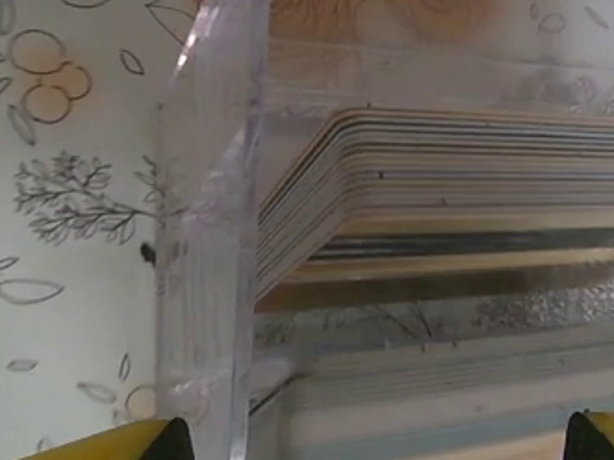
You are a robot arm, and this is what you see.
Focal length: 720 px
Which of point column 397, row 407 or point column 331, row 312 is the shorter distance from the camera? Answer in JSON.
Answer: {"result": "point column 397, row 407"}
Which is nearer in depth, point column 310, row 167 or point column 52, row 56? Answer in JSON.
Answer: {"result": "point column 310, row 167"}
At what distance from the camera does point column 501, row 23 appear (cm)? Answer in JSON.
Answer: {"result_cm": 17.7}
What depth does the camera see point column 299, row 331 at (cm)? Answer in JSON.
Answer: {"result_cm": 16.1}
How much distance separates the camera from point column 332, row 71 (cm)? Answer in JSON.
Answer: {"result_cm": 16.2}
